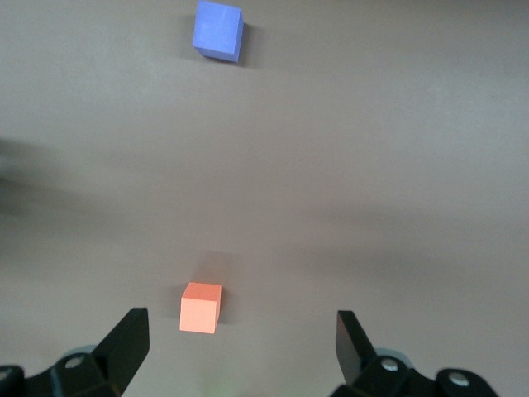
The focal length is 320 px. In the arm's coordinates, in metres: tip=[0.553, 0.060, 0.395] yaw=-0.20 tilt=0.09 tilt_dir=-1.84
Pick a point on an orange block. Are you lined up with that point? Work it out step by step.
Orange block: pixel (201, 298)
Going straight down, the gripper lands at: (259, 187)
Offset right in the picture ≈ -0.103 m
Offset up in the picture ≈ -0.185 m
Picture right, in the arm's axes = (cos(yaw), sin(yaw)) = (cos(-0.20), sin(-0.20)) = (0.980, -0.199)
Picture up, in the arm's axes = (-sin(yaw), cos(yaw)) = (0.199, 0.980)
Move = offset right · picture right + offset up · picture up = -0.103 · (0.980, -0.199) + (-0.185) · (0.199, 0.980) = (-0.138, -0.161) m
Target = tip + move = (0.553, 0.060) + (-0.138, -0.161) = (0.415, -0.101) m
Distance to move = √((-0.138)² + (-0.161)²) = 0.212 m
Lined up (within 0.02 m)? 0.212 ≥ 0.02, so no
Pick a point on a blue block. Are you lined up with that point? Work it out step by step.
Blue block: pixel (219, 22)
Going straight down, the gripper lands at: (259, 187)
Offset right in the picture ≈ -0.049 m
Offset up in the picture ≈ 0.244 m
Picture right, in the arm's axes = (cos(yaw), sin(yaw)) = (cos(-0.20), sin(-0.20)) = (0.980, -0.199)
Picture up, in the arm's axes = (-sin(yaw), cos(yaw)) = (0.199, 0.980)
Move = offset right · picture right + offset up · picture up = -0.049 · (0.980, -0.199) + 0.244 · (0.199, 0.980) = (0.001, 0.249) m
Target = tip + move = (0.553, 0.060) + (0.001, 0.249) = (0.554, 0.309) m
Distance to move = √(0.001² + 0.249²) = 0.249 m
Lined up (within 0.02 m)? 0.249 ≥ 0.02, so no
